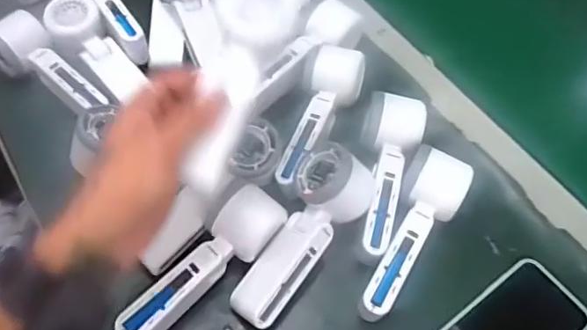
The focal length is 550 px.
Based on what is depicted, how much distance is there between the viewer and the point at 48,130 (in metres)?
0.683

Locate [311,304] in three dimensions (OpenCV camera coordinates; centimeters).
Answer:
(1.4, 12.0, 48.9)

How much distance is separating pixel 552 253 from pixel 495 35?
522 mm

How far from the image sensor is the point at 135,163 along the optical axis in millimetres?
353

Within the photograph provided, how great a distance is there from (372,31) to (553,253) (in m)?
0.308

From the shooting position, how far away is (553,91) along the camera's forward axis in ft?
2.958

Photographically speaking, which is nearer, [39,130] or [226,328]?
[226,328]

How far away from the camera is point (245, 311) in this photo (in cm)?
45.9

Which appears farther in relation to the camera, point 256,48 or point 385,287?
point 256,48

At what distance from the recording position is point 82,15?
568mm

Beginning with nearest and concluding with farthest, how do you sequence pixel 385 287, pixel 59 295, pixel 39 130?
pixel 59 295 < pixel 385 287 < pixel 39 130

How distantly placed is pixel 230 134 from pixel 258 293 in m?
0.144

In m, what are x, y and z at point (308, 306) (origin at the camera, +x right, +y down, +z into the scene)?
(0.012, 0.121, 0.489)

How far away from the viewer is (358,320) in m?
0.484

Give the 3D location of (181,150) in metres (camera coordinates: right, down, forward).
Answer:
(-0.077, -0.011, 0.374)

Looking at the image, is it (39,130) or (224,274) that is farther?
(39,130)

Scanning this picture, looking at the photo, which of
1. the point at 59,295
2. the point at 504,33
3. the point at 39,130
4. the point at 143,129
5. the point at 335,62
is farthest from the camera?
the point at 504,33

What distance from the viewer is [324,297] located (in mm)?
491

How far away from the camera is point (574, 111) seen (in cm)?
88.4

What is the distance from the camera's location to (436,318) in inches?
19.23

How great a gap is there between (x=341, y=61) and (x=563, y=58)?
49.2 cm

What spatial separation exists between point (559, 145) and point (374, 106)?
528mm

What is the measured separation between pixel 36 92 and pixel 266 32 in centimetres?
30.1
